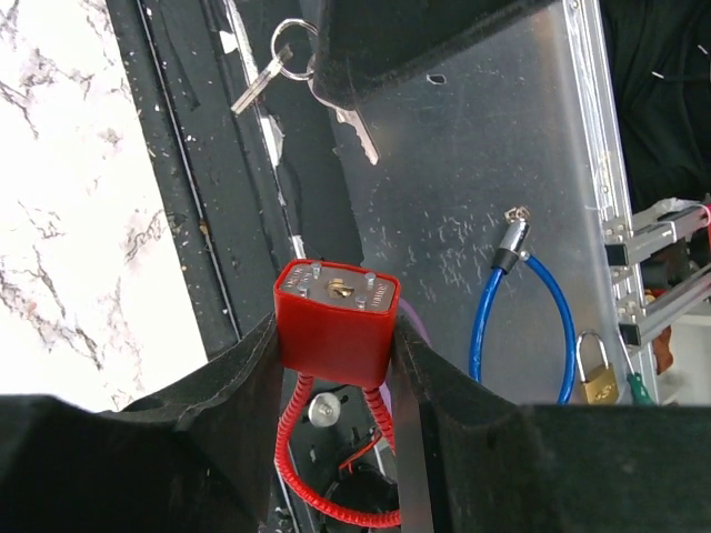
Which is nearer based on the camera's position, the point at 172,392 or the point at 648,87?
the point at 172,392

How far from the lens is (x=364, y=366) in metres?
0.122

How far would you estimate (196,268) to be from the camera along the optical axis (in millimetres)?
323

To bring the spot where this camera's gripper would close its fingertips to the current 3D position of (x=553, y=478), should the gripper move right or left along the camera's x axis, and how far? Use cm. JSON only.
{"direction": "right", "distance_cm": 2.0}

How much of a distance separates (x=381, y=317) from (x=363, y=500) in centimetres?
28.8

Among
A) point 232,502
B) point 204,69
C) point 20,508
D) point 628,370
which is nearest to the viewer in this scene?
point 20,508

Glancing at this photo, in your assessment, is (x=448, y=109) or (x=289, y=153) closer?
(x=289, y=153)

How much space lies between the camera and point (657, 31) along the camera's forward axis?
2.518 feet

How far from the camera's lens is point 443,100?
1.448ft

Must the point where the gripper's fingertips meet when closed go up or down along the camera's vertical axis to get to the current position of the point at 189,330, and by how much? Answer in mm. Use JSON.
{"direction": "down", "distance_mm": 24}

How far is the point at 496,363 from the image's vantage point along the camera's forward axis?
477mm

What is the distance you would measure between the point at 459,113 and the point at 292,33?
190 millimetres

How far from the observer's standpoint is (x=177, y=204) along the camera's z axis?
0.316 metres

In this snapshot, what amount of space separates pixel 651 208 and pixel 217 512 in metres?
1.050

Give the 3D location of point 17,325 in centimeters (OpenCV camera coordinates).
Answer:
(-20.7, 3.3, 26.1)

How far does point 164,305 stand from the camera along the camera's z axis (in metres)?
0.304

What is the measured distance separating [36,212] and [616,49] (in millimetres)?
936

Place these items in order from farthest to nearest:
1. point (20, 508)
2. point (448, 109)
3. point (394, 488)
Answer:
point (448, 109)
point (394, 488)
point (20, 508)

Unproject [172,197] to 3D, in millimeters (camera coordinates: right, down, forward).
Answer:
(-135, -54, 314)

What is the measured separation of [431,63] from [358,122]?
306 millimetres

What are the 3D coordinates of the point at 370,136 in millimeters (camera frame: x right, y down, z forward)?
(11, -123, 394)

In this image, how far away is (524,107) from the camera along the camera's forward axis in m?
0.508

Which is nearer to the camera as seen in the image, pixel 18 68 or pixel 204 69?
pixel 18 68

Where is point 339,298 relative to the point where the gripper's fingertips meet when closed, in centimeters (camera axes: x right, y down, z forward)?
(0.1, -1.2, -3.6)

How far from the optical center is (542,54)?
526 mm

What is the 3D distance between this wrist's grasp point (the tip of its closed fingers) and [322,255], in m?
0.221

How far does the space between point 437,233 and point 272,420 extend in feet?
1.140
